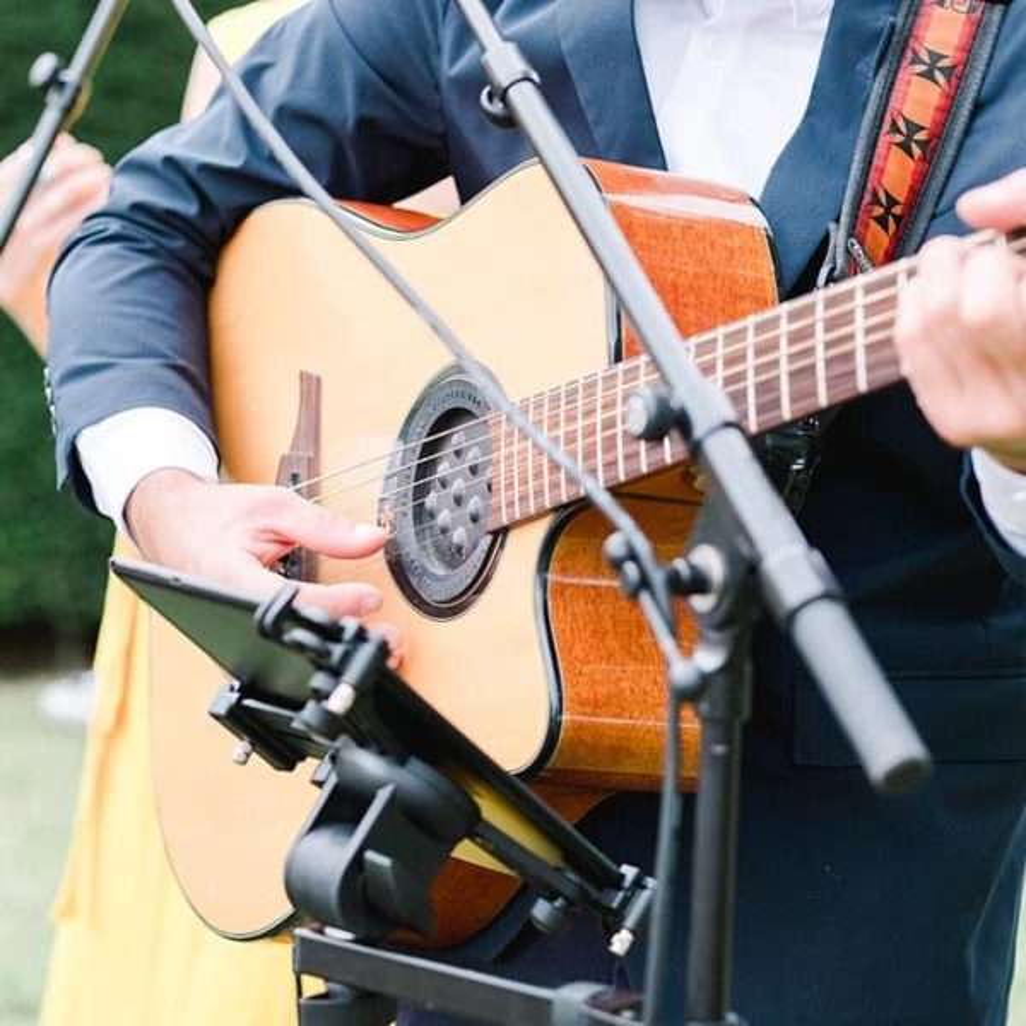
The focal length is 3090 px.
What distance is the acoustic guitar from the camera at?
Answer:
1.61 metres
I need to know if the guitar neck is closer than 0.75 metres to the camera. Write 1 for yes and 0 for no.
Answer:
0
Which one is more distant from the lens: the white shirt cuff located at (139, 454) or the surface at (389, 852)?
Answer:
the white shirt cuff located at (139, 454)
